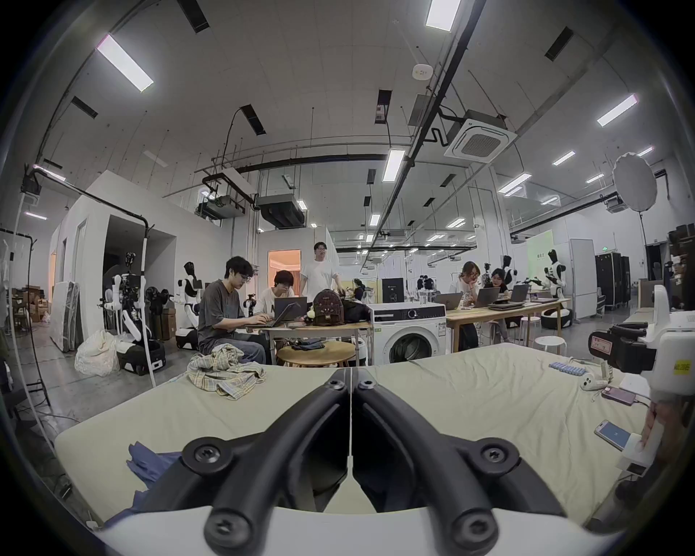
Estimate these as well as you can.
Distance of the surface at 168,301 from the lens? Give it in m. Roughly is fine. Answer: 3.45m from the camera.
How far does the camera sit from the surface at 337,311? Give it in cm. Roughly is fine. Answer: It's 155cm away.
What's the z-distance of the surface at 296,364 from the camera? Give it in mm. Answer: Depth: 1555mm.
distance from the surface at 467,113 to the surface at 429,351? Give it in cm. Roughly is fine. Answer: They're about 333cm apart.
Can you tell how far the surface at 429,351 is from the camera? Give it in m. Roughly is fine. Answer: I'd estimate 1.50m.
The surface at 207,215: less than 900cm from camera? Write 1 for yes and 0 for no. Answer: 1
